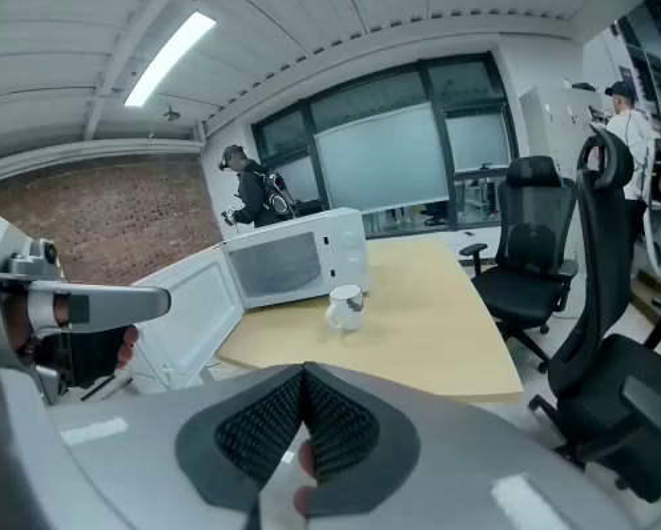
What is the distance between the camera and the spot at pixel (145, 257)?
Roughly 215 cm from the viewpoint.
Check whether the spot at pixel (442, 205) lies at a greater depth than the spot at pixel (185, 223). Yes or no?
no
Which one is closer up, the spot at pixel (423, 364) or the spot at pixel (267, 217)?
That would be the spot at pixel (423, 364).
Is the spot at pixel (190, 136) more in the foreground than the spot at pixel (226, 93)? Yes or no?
no
